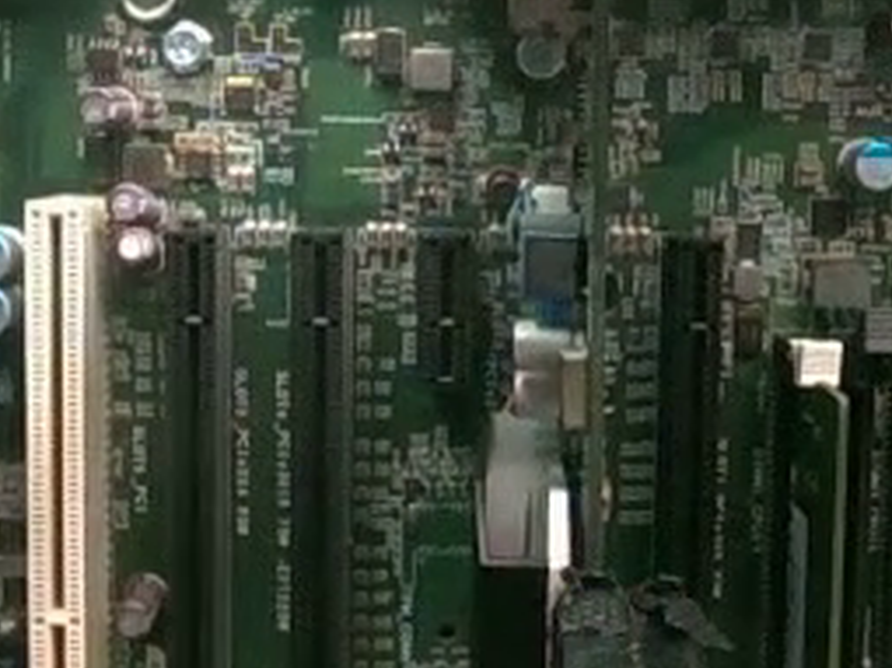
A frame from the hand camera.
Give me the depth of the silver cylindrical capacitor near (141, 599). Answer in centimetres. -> roughly 22.6 cm
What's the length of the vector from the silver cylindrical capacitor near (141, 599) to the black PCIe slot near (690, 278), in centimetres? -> roughly 10.5 cm
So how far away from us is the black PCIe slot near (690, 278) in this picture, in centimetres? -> roughly 23.0 cm
